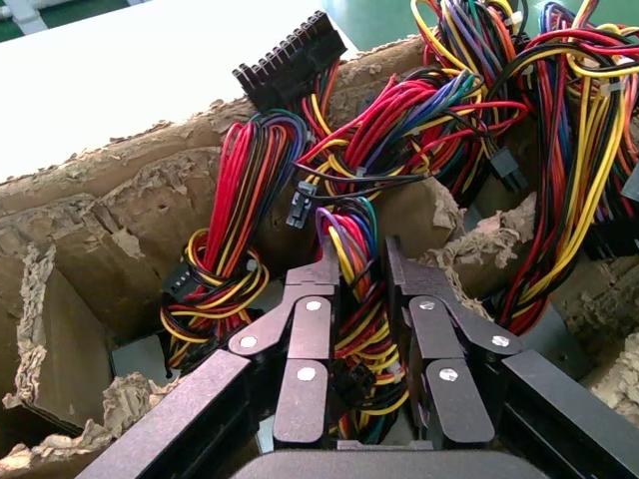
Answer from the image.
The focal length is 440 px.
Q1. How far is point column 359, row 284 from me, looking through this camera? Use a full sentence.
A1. The estimated depth of point column 359, row 284 from the camera is 143 mm.

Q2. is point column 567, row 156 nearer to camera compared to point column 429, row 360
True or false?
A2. false

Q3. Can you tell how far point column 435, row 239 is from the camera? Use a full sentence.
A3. In camera coordinates, point column 435, row 239 has a depth of 202 mm.

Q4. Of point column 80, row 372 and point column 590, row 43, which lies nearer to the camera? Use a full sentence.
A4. From the camera's viewpoint, the closer of point column 80, row 372 and point column 590, row 43 is point column 590, row 43.

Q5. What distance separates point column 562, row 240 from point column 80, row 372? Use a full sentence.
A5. The straight-line distance between point column 562, row 240 and point column 80, row 372 is 228 mm.

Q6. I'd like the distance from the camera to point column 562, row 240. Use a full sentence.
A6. The image puts point column 562, row 240 at a depth of 192 mm.

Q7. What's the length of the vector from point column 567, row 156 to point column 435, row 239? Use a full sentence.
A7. Taking depth into account, point column 567, row 156 and point column 435, row 239 are 66 mm apart.

